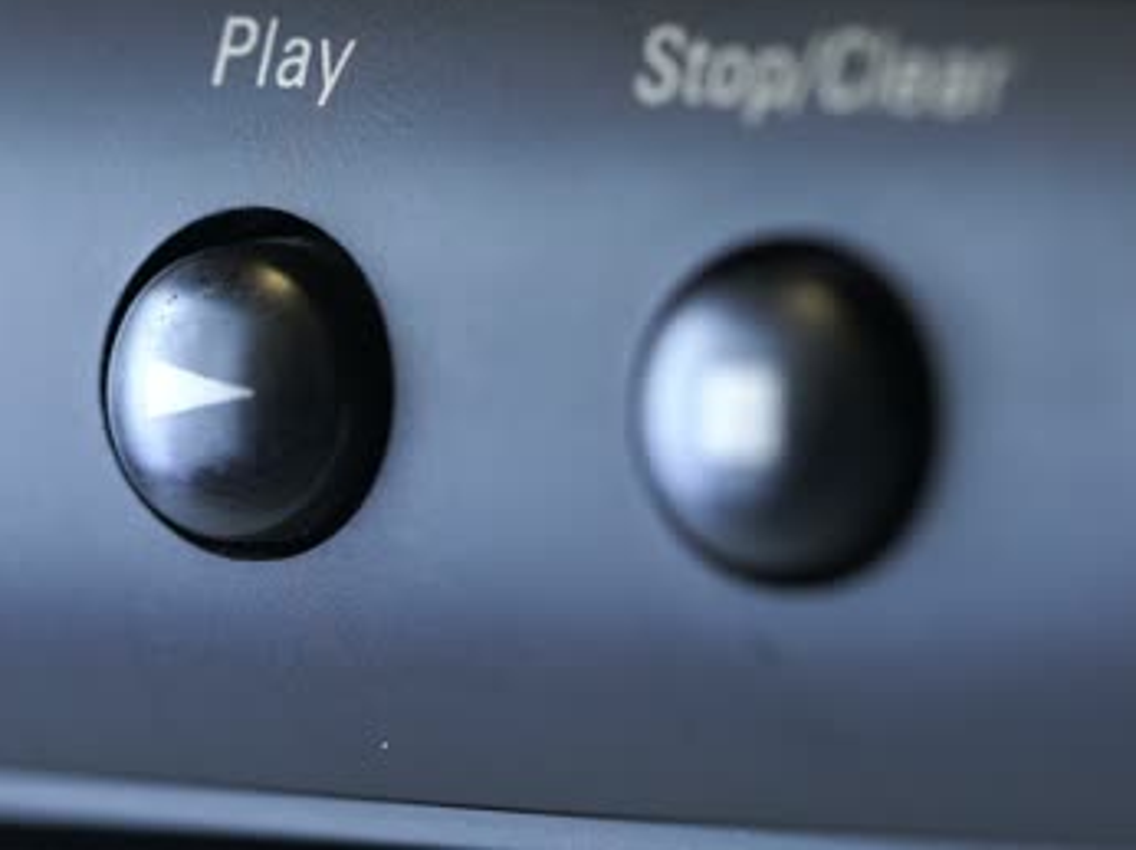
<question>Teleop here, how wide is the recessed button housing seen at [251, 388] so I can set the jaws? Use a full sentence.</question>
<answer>Measured across, the recessed button housing seen at [251, 388] comes to 0.4 inches.</answer>
